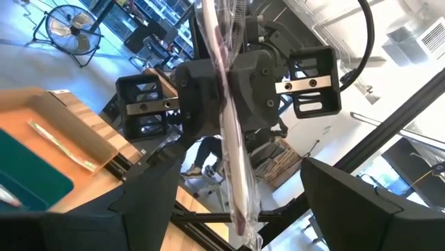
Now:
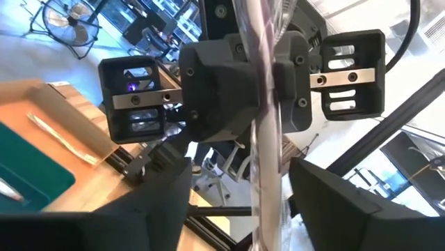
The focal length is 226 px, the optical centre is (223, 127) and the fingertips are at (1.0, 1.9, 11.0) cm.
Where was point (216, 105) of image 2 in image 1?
[202, 107]
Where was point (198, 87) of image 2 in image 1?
[190, 94]
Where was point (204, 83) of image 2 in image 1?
[193, 91]
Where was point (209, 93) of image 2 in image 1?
[197, 98]
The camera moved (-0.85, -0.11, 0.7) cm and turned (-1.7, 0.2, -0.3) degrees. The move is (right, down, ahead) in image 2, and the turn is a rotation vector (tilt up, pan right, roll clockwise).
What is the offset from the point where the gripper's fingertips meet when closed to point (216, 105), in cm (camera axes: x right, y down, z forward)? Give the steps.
In image 1: (202, 107)
Lens distortion: small
Without the rotation = (202, 107) rotated by (1.7, -0.2, 0.3) degrees = (201, 100)
Shift in x = 201 - 216 = -15 px
Pixels from centre = 201 - 223 = -22 px
Depth = (focal length · move right - pixels from centre · move ahead) / shift = (226 · (-0.85) - (-22) · 0.7) / (-15) = (-192.1 - (-15.4)) / (-15) = -176.7 / (-15) = 11.8 cm
Right of the camera = (x - centre x) · depth / focal length = (216 - 223) · 11.8 / 226 = -0.4 cm
Down from the camera = (y - centre y) · depth / focal length = (105 - 127) · 11.8 / 226 = -1.1 cm
Offset = (right, down, depth) - fingertips = (-0.4, -1.1, 11.8) - (1.0, 1.9, 11.0) = (-1.4, -3.0, 0.8) cm
Between the fingers? no
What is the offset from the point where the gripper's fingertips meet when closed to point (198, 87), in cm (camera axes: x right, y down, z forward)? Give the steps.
In image 1: (190, 94)
Lens distortion: small
Without the rotation = (190, 94) rotated by (1.7, -0.2, 0.3) degrees = (189, 87)
Shift in x = 189 - 198 = -9 px, too small to triangulate
Depth by eye ≈ 13.0 cm
Right of the camera = (x - centre x) · depth / focal length = (198 - 223) · 13.0 / 226 = -1.4 cm
Down from the camera = (y - centre y) · depth / focal length = (87 - 127) · 13.0 / 226 = -2.3 cm
Offset = (right, down, depth) - fingertips = (-1.4, -2.3, 13.0) - (1.0, 1.9, 11.0) = (-2.4, -4.2, 2.0) cm
Between the fingers? no
